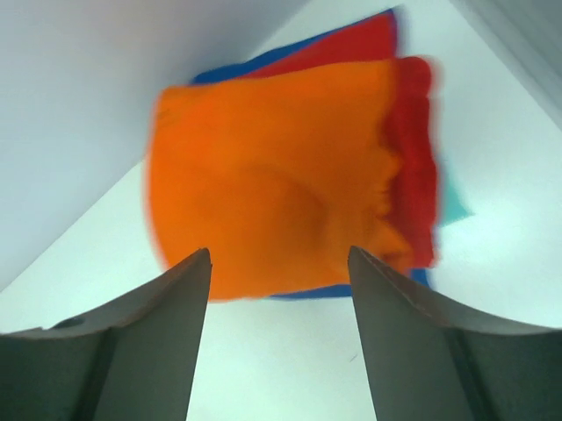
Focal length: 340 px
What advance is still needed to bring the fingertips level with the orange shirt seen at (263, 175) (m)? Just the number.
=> 0.113
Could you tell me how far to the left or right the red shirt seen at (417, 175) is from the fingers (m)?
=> 0.100 right
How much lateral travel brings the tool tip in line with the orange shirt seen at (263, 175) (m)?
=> 0.013 left
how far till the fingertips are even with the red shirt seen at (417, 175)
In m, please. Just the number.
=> 0.098
